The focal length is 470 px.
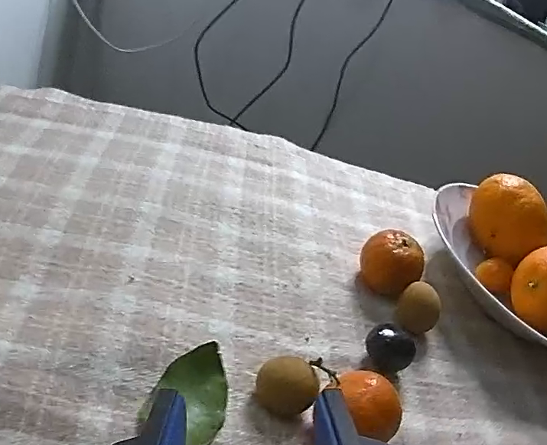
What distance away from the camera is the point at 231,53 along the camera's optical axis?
0.591m

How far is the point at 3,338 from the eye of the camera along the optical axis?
0.561ft

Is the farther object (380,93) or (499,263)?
(380,93)

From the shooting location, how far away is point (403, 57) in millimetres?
620

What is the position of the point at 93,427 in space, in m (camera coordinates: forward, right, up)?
(0.156, -0.068, -0.076)

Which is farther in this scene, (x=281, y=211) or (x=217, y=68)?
(x=217, y=68)

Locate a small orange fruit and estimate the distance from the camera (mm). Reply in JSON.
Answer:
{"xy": [495, 274], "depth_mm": 299}

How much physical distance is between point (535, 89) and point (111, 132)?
25.38 inches

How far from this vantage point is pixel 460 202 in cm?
35.7

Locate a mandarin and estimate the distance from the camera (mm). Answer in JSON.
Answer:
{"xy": [392, 262], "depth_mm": 263}

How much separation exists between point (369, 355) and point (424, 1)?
0.526 metres

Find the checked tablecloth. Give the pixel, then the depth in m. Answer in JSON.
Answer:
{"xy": [76, 247], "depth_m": 0.227}

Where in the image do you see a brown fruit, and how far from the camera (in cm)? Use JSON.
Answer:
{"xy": [416, 305], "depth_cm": 25.0}

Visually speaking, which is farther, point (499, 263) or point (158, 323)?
point (499, 263)

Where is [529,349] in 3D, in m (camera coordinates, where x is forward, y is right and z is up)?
(0.283, 0.178, -0.082)

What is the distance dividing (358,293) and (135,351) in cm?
13.6

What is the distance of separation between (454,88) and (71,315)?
2.072ft

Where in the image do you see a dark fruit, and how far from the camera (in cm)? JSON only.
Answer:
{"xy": [389, 347], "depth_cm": 22.0}

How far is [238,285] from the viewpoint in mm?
247

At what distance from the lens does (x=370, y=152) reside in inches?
28.19

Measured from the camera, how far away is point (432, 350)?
0.833 ft

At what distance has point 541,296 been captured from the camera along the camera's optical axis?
0.258m

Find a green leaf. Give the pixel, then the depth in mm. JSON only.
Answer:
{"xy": [196, 394], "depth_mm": 180}
